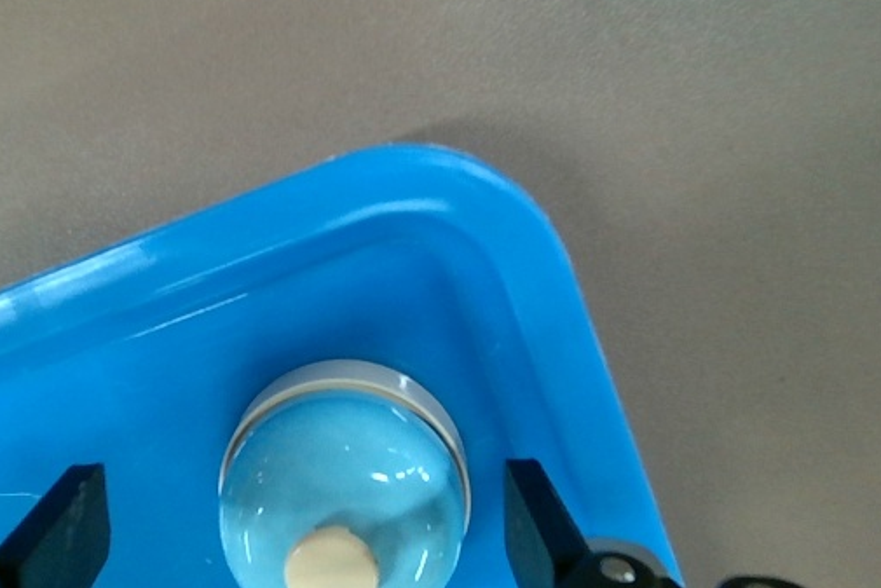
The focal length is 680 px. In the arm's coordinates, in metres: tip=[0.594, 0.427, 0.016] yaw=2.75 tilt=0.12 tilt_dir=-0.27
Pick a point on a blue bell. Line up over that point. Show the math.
Blue bell: pixel (342, 510)
Going straight down, the gripper lands at: (305, 473)
Offset right in the picture ≈ 0.011 m
Offset up in the picture ≈ 0.001 m
Picture right, in the arm's axes = (cos(yaw), sin(yaw)) = (cos(2.75), sin(2.75)) = (-0.924, 0.382)
Picture up, in the arm's axes = (-sin(yaw), cos(yaw)) = (-0.382, -0.924)
Move = offset right · picture right + offset up · picture up = 0.011 · (-0.924, 0.382) + 0.001 · (-0.382, -0.924) = (-0.011, 0.003) m
Target = tip + move = (0.594, 0.427) + (-0.011, 0.003) = (0.583, 0.430) m
Distance to move = √((-0.011)² + 0.003²) = 0.011 m
Lined up before the move (within 0.02 m)? 0.011 < 0.02, so yes
